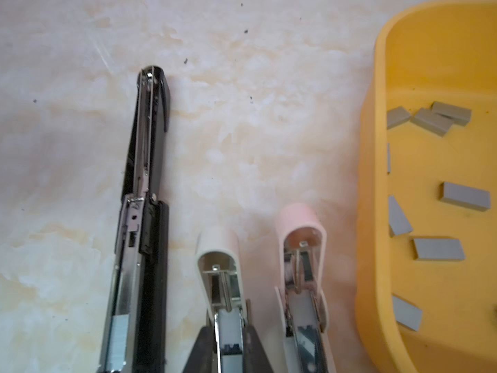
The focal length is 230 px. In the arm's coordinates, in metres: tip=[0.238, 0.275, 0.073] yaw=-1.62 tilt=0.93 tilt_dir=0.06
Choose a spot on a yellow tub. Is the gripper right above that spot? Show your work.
Yellow tub: at (469, 55)
Spot straight below the gripper: (235, 335)
Gap right in the picture ≈ 0.187 m
Gap up in the picture ≈ 0.175 m
Picture right, in the arm's axes = (cos(yaw), sin(yaw)) = (cos(-1.62), sin(-1.62)) = (-0.049, -0.999)
Picture up, in the arm's axes = (-sin(yaw), cos(yaw)) = (0.999, -0.049)
Move = gap right × picture right + gap up × picture up = 0.187 × (-0.049, -0.999) + 0.175 × (0.999, -0.049) = (0.166, -0.195) m
Target = tip + move = (0.238, 0.275) + (0.166, -0.195) = (0.404, 0.080) m
Distance to move = √(0.166² + (-0.195)²) = 0.256 m
Lined up (within 0.02 m)? 0.256 ≥ 0.02, so no
